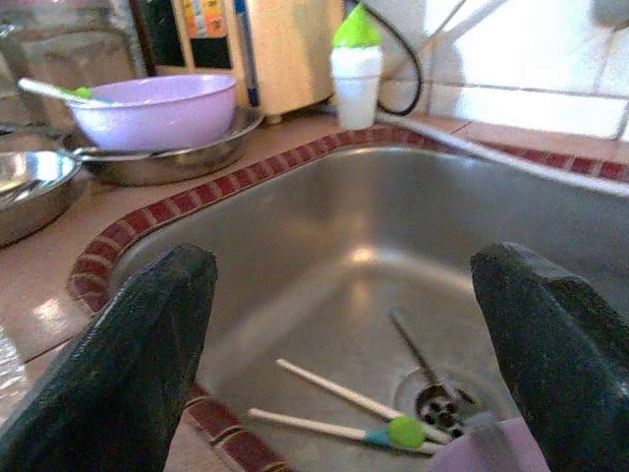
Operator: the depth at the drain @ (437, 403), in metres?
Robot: approximately 0.308m
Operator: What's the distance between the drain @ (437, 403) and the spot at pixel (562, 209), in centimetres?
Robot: approximately 18.3cm
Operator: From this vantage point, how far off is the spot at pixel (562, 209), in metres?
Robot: approximately 0.314m
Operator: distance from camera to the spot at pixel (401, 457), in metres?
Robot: approximately 0.275m
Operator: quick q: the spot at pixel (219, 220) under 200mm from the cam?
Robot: nope
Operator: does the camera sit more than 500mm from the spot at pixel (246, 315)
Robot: nope
